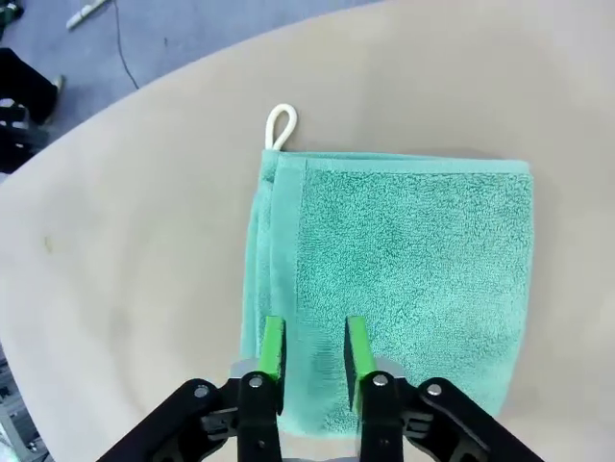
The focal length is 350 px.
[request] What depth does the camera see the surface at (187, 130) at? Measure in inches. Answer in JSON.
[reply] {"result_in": 9.6}
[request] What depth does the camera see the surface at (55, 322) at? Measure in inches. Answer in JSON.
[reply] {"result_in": 13.2}
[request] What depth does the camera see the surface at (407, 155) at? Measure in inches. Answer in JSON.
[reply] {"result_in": 8.0}
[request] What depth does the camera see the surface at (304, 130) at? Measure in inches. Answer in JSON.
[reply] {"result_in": 8.7}
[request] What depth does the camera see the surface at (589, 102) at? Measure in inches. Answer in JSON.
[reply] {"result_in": 6.5}
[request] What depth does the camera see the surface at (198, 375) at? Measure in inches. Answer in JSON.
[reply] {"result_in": 11.0}
